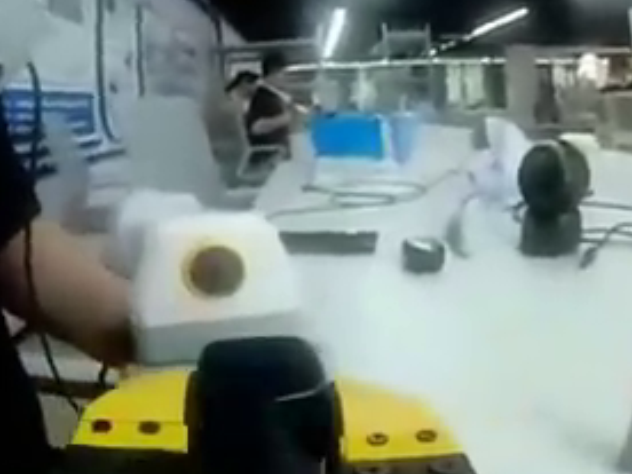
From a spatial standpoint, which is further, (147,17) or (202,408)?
(147,17)

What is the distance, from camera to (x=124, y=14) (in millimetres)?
2750

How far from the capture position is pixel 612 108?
3.05 m

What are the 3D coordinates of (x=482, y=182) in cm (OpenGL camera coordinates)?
(29.3, 8.9, -81.8)

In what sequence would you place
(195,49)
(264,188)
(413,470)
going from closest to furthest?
(413,470), (264,188), (195,49)

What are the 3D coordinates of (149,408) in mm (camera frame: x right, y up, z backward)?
(-33, -36, -91)

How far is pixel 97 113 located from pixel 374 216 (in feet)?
7.38

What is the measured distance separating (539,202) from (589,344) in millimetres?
246

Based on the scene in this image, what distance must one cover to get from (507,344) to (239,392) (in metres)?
0.32

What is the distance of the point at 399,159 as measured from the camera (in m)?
1.41

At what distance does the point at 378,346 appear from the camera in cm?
38.5

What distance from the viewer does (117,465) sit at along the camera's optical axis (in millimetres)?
71

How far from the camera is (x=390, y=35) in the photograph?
506.8 centimetres

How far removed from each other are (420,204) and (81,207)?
168.2cm

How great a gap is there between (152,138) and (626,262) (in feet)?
3.73

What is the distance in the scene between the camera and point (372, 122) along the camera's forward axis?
143.4cm

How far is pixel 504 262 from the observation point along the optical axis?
54.4 cm

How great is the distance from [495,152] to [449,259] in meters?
0.35

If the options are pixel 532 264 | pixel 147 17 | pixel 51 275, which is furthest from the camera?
pixel 147 17

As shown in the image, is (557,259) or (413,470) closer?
(413,470)

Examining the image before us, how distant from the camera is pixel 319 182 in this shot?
1078 mm

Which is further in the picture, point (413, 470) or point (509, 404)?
point (509, 404)

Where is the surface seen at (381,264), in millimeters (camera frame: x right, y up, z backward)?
(78, -34, -580)
